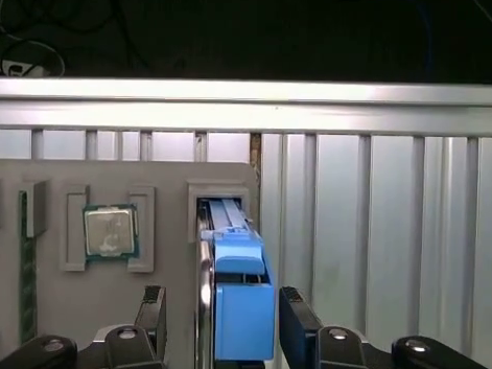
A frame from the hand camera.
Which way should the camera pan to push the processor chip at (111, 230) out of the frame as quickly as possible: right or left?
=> right
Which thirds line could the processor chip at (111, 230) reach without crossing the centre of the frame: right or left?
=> left
